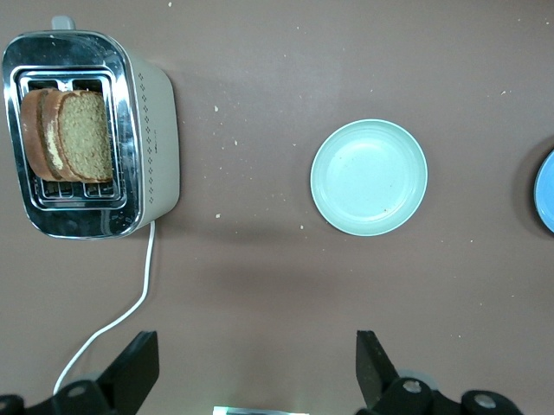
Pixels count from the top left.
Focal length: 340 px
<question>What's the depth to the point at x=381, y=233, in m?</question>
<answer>0.587 meters</answer>
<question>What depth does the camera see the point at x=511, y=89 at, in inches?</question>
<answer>22.0 inches</answer>
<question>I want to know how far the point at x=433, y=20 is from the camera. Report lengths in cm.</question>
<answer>53.8 centimeters</answer>
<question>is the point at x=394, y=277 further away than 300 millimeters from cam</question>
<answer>yes</answer>
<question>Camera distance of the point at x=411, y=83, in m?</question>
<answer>0.556 meters</answer>
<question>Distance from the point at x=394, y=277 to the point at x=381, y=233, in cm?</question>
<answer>9.7 centimeters</answer>
